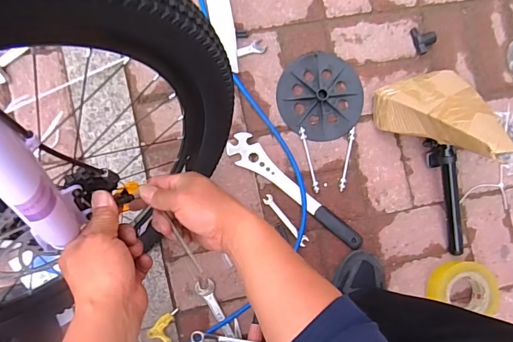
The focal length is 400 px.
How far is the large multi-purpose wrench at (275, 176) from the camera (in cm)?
77.1
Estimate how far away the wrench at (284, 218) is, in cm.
76.7
